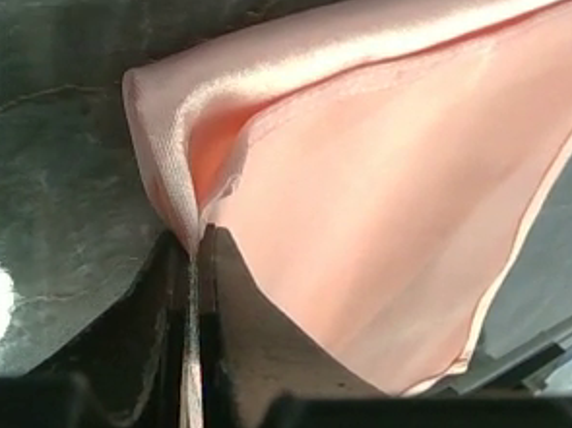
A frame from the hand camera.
Q1. how far is the point at column 332, row 22 from the point at column 80, row 366 in real life
(Unit: cm) Leave out the unit.
A1. 9.6

Q2. Depth estimate for the point at column 80, row 366, please. (Unit: cm) Leave out the unit.
A2. 8.3

Q3. The point at column 332, row 22 or the point at column 158, row 287, farther from camera?
A3. point at column 332, row 22

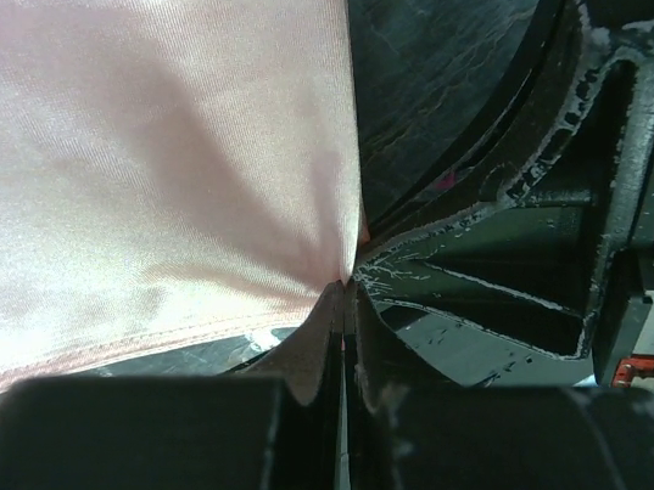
Q4. how far is the point at column 546, row 229 from the point at column 393, row 31 in real life
(Unit: cm) Leave out the unit.
A4. 7.2

Q5. Depth estimate for the point at column 196, row 31, please. (Unit: cm) Leave out the unit.
A5. 11.9

Q6. The point at column 393, row 31 or the point at column 502, row 193, farther from camera?
A6. point at column 393, row 31

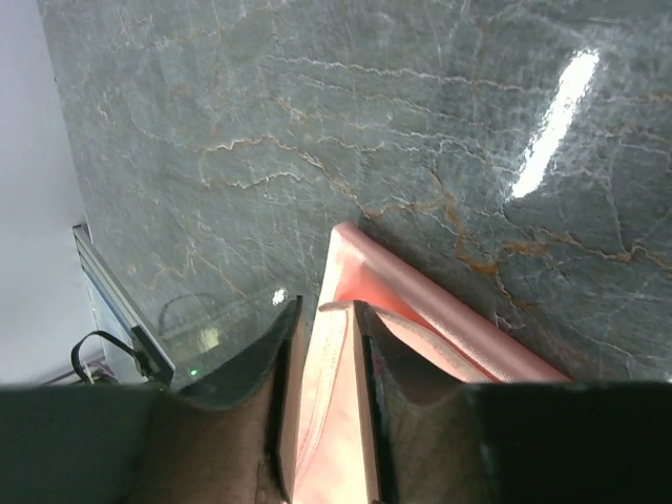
Q7. how far is the point at column 343, row 292 from the point at column 347, row 473 in real life
(Unit: cm) Leave out the unit.
A7. 12.1

Q8. Depth estimate for the point at column 142, row 231, please. (Unit: cm) Leave out the unit.
A8. 37.8

Q9. The point at column 606, row 232 or the point at column 133, row 465, farther from camera?
A9. point at column 606, row 232

